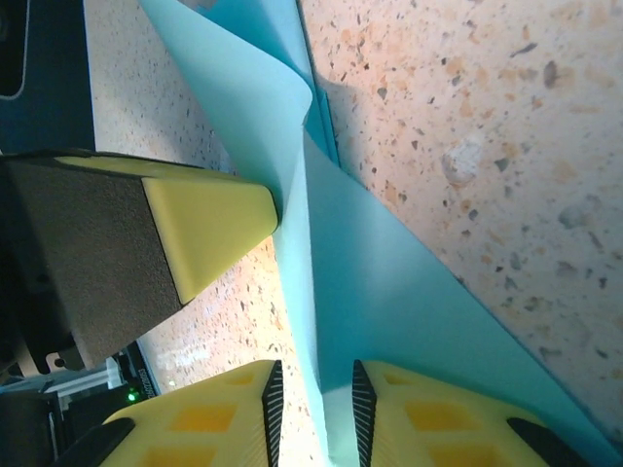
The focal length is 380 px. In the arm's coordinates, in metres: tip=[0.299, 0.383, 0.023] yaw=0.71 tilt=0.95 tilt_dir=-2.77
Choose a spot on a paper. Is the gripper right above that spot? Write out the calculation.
Paper: pixel (389, 282)
Where the gripper would land: (358, 362)
Offset right in the image ≈ 0.009 m
Offset up in the image ≈ 0.024 m
Image right, in the arm's axes = (cos(yaw), sin(yaw)) = (cos(0.71), sin(0.71)) = (0.758, 0.652)
Image up, in the arm's axes = (-sin(yaw), cos(yaw)) = (-0.652, 0.758)
Move = offset right * image right + offset up * image up = 0.009 * (0.758, 0.652) + 0.024 * (-0.652, 0.758) = (-0.009, 0.024) m
Goal = tip + move = (0.299, 0.383) + (-0.009, 0.024) = (0.290, 0.407) m
Distance to move = sqrt((-0.009)^2 + 0.024^2) = 0.026 m
Lined up (within 0.02 m)? 0.026 >= 0.02, so no
